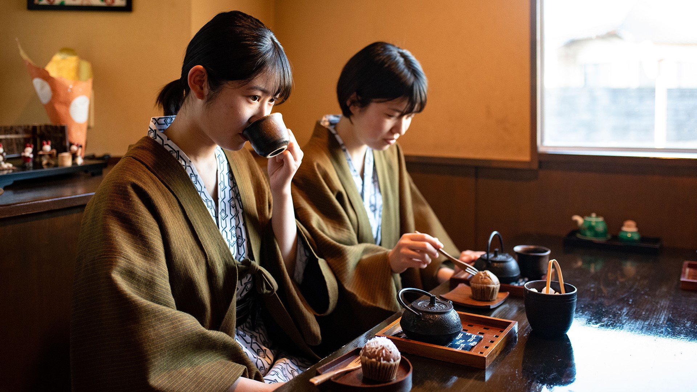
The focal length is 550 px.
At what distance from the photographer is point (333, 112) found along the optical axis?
10.3ft

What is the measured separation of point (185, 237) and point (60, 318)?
890mm

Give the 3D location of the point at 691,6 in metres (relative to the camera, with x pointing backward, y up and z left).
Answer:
(-2.32, 0.80, -1.44)

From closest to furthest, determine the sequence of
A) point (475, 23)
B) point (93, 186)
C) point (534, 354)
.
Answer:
point (534, 354), point (93, 186), point (475, 23)

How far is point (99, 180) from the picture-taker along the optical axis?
2281mm

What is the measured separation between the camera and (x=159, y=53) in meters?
2.59

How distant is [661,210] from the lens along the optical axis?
2.36m

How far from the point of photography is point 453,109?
2.81 meters

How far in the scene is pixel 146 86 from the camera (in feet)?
8.55

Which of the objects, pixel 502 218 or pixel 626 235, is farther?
pixel 502 218

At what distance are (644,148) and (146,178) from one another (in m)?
2.13

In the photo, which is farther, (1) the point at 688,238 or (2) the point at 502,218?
(2) the point at 502,218

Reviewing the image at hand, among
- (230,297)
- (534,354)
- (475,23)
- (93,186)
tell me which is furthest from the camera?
(475,23)

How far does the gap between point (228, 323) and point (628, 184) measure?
1876 mm

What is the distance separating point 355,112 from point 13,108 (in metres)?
1.66

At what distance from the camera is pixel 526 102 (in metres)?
2.61

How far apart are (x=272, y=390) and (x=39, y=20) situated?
2.19 metres

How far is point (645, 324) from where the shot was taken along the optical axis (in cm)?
140

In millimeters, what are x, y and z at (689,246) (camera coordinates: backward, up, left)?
(-2330, -213, -1440)

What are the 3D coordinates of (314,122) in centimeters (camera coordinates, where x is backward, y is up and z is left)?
(-322, 43, 20)

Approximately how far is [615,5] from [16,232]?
8.35 feet

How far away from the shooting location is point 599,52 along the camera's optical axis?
2.52m

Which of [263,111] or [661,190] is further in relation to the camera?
[661,190]
